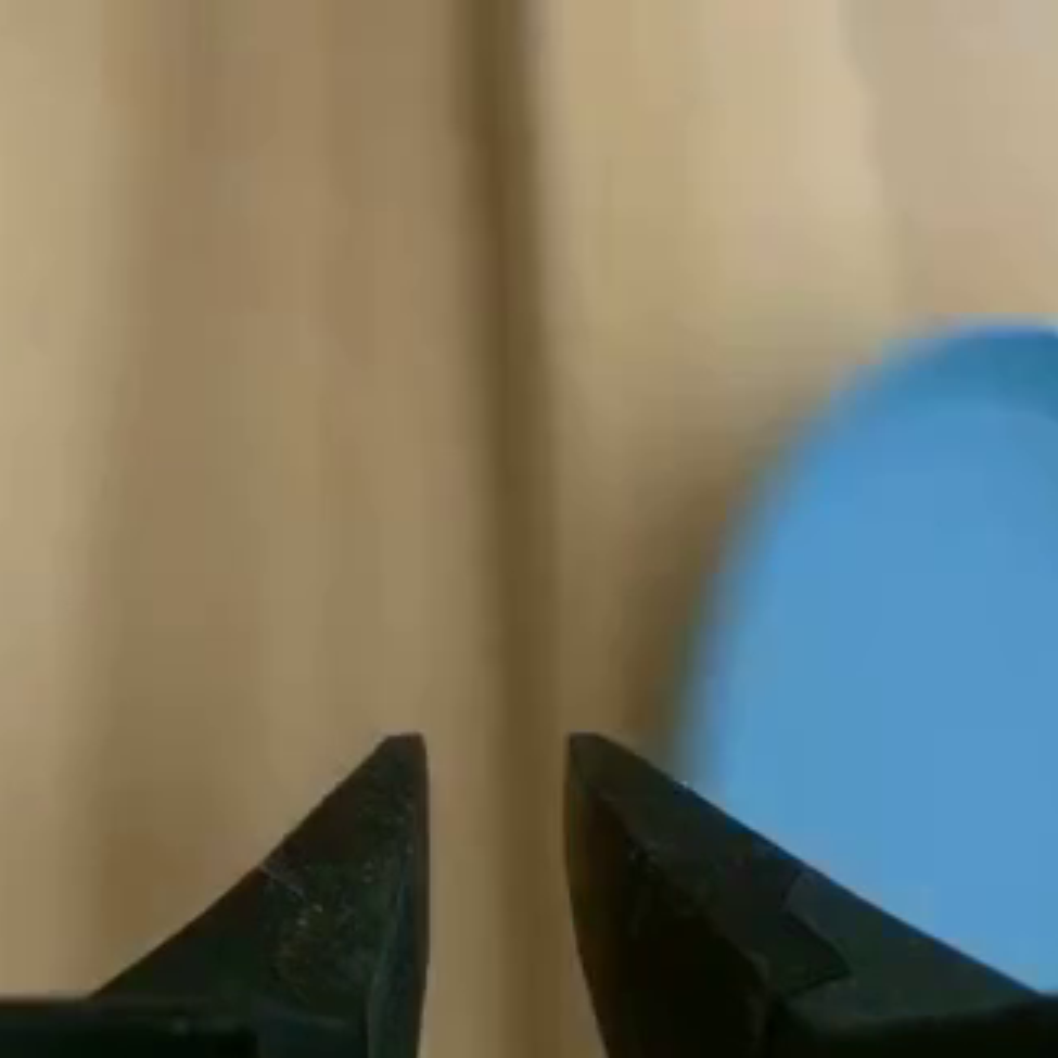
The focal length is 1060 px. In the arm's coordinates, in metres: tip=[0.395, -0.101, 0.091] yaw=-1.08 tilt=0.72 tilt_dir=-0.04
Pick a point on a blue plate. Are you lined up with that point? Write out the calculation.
Blue plate: pixel (997, 652)
Going straight down, the gripper lands at: (246, 809)
Error right in the picture ~ 0.133 m
Error up in the picture ~ 0.030 m
Picture right, in the arm's axes = (cos(yaw), sin(yaw)) = (cos(-1.08), sin(-1.08)) = (0.471, -0.882)
Picture up, in the arm's axes = (-sin(yaw), cos(yaw)) = (0.882, 0.471)
Move = error right * picture right + error up * picture up = 0.133 * (0.471, -0.882) + 0.030 * (0.882, 0.471) = (0.089, -0.103) m
Goal = tip + move = (0.395, -0.101) + (0.089, -0.103) = (0.484, -0.204) m
Length of the move = sqrt(0.089**2 + (-0.103)**2) = 0.136 m
Lined up (within 0.02 m)? 0.136 >= 0.02, so no
